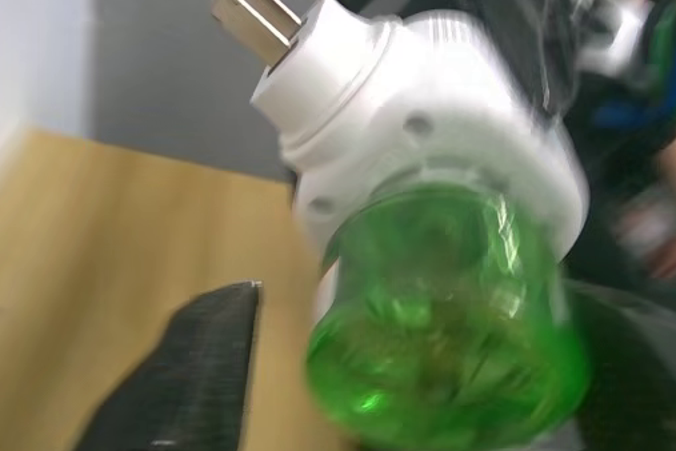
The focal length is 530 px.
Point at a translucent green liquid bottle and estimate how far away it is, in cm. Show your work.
Position in the image: (444, 352)
Endpoints: (320, 319), (567, 319)
Span in the image = 567 - 320 = 247 px
True span ~ 3.7 cm
Distance = focal length * true span / span in the image = 530 * 3.7 / 247 = 7.9 cm
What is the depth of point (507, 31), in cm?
10.3
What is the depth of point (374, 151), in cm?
9.7
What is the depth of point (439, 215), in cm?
8.4
